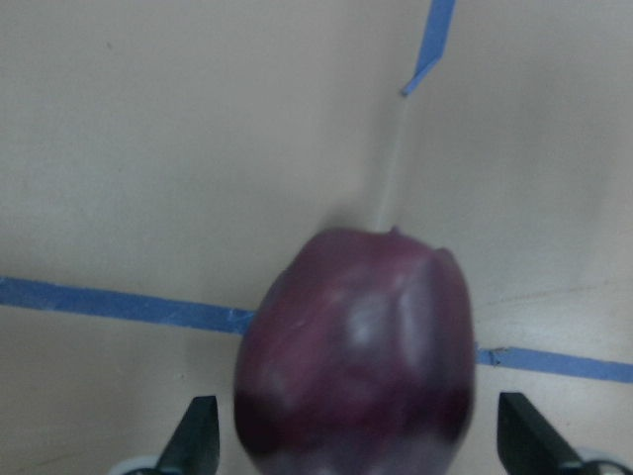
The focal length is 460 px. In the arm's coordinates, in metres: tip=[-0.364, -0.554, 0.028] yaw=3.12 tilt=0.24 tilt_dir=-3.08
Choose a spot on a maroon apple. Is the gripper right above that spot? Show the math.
Maroon apple: pixel (354, 371)
Spot straight below the gripper: (354, 403)
Gap right in the picture ≈ -0.002 m
Gap up in the picture ≈ 0.015 m
Picture right, in the arm's axes = (cos(yaw), sin(yaw)) = (cos(3.12), sin(3.12)) = (-1.000, 0.022)
Picture up, in the arm's axes = (-sin(yaw), cos(yaw)) = (-0.022, -1.000)
Move = gap right · picture right + gap up · picture up = -0.002 · (-1.000, 0.022) + 0.015 · (-0.022, -1.000) = (0.002, -0.015) m
Target = tip + move = (-0.364, -0.554) + (0.002, -0.015) = (-0.362, -0.569) m
Distance to move = √(0.002² + (-0.015)²) = 0.015 m
Lined up (within 0.02 m)? 0.015 < 0.02, so yes
